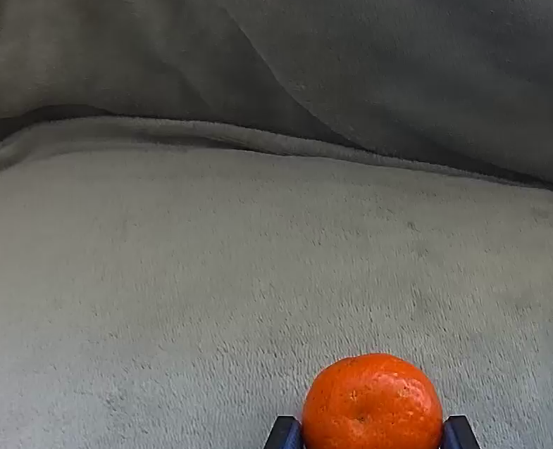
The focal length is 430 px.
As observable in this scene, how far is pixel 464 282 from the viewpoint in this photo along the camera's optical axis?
0.174 meters

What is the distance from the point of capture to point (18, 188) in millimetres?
213

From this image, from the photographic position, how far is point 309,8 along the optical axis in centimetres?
19.0

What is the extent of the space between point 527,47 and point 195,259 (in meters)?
0.188

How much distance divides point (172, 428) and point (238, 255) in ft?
0.256

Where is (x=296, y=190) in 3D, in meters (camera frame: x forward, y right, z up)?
(0.216, 0.009, 0.017)

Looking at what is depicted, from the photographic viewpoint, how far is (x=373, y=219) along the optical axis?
203mm

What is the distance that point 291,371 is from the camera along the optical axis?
140 millimetres

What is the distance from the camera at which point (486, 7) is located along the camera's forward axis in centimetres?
17.0

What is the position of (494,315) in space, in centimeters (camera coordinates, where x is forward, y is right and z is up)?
(16.1, 9.1, -3.6)

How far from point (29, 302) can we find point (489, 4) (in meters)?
0.237

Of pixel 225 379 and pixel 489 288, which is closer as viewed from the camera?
pixel 225 379

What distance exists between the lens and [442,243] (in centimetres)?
19.3

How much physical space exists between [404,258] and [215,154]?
0.389ft

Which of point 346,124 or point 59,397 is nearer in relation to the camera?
point 59,397

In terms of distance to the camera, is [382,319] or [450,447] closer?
[450,447]

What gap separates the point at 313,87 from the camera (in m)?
0.222

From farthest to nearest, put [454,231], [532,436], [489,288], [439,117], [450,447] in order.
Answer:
1. [439,117]
2. [454,231]
3. [489,288]
4. [532,436]
5. [450,447]

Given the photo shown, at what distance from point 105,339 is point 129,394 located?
2.5 cm

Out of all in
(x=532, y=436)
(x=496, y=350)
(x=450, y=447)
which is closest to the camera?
(x=450, y=447)

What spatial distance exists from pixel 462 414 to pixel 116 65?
0.237 m

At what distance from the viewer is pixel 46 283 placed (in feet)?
0.542

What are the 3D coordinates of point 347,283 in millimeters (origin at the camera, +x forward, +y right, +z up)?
(171, 28, -24)
